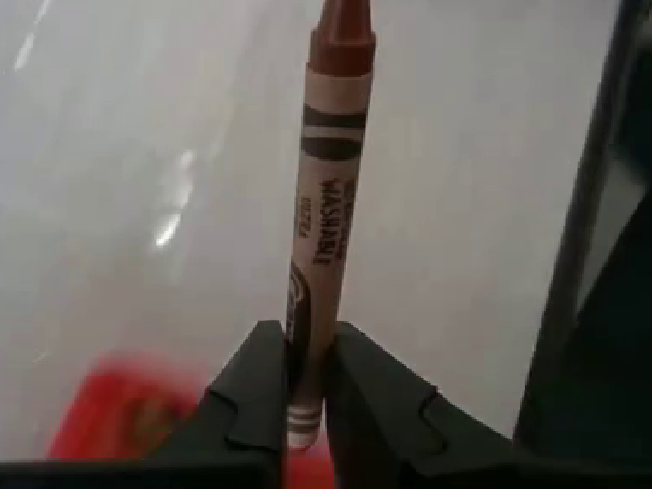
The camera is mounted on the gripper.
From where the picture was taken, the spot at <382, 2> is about 10 in away.
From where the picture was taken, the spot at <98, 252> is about 8 in away.
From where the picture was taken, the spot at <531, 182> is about 11 in away.
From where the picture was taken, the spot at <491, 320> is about 11 in away.
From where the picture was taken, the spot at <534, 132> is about 11 in away.
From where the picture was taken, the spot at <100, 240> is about 8 in away.
